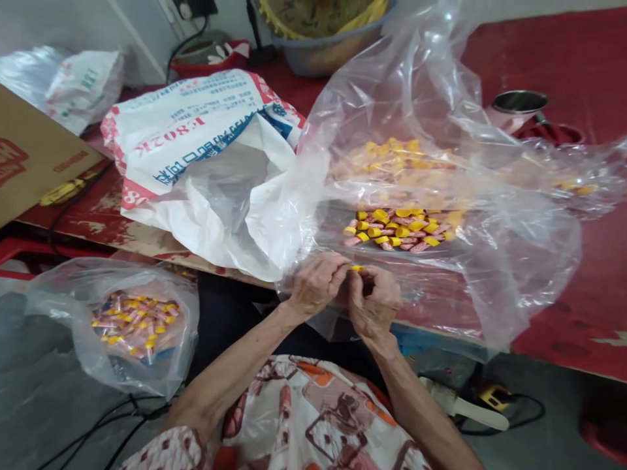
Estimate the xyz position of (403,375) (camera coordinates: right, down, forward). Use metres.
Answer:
(0.116, 0.249, 0.301)

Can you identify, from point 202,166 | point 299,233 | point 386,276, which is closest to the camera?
point 386,276

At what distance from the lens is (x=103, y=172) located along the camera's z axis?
1.798ft

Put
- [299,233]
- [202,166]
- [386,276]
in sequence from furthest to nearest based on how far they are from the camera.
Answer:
[202,166] → [299,233] → [386,276]

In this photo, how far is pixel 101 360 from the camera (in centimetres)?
31.1

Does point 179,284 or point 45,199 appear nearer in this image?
point 179,284

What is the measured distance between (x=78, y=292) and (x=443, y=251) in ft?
2.530

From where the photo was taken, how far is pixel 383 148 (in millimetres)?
506

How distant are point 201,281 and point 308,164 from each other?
1.422ft

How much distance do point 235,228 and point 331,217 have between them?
202mm

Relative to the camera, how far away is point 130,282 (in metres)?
0.383

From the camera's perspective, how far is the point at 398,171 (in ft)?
1.550

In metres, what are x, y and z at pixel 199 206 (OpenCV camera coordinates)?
(-0.235, -0.079, 0.381)

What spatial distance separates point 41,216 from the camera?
47.7cm

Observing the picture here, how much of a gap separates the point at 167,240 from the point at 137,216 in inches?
4.27

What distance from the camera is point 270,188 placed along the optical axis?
0.352 m

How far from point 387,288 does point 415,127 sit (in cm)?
32.0

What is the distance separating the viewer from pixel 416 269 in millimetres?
404

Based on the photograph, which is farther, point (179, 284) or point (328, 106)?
point (179, 284)

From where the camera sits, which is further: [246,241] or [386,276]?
[246,241]

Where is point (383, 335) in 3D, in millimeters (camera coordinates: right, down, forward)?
(98, 194, 322)

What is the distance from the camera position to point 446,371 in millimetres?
880

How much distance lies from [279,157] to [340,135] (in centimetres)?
17.4
